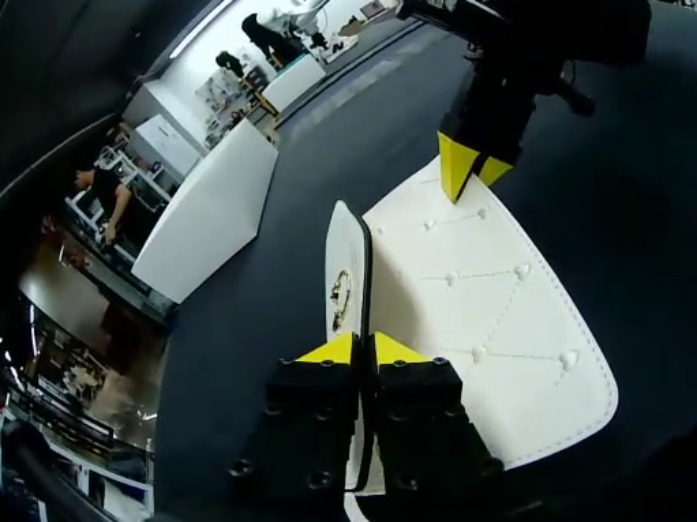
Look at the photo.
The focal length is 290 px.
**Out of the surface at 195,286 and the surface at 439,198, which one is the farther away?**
The surface at 195,286

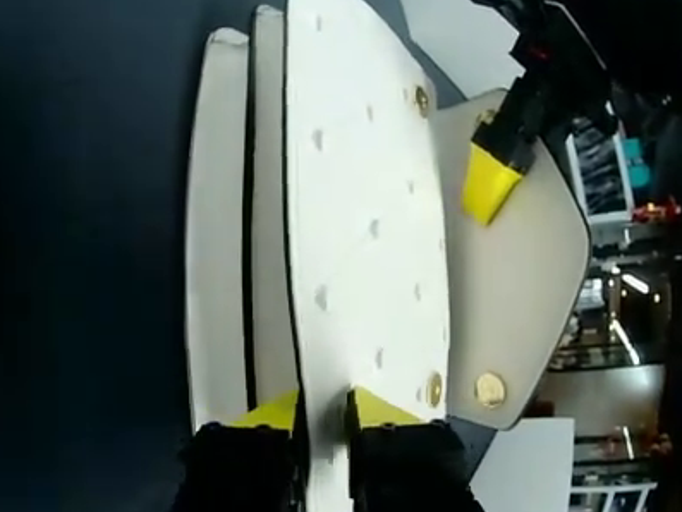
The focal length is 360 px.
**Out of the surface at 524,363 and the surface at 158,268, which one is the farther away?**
The surface at 524,363

